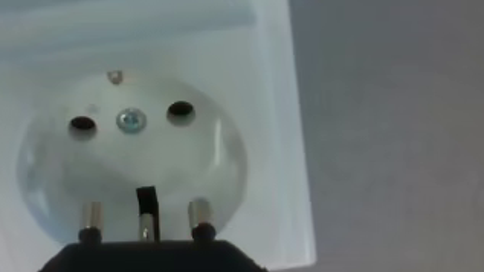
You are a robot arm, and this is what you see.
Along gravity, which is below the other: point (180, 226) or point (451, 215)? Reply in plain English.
The one that's lower is point (451, 215).
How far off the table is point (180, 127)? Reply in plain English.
Measured up from the table, point (180, 127) is at 3.4 centimetres.
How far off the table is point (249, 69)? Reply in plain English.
Measured up from the table, point (249, 69) is at 5.0 centimetres.
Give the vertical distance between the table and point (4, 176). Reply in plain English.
Relative to the table, the height of point (4, 176) is 5.0 centimetres.
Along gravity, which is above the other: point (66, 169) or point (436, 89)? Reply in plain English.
The one that's higher is point (66, 169).
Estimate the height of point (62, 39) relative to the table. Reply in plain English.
Measured up from the table, point (62, 39) is at 4.8 centimetres.
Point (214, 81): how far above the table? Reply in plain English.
Point (214, 81) is 5.0 centimetres above the table.
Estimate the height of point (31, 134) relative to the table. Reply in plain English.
Measured up from the table, point (31, 134) is at 4.8 centimetres.
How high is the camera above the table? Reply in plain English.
The camera is 18.8 centimetres above the table.
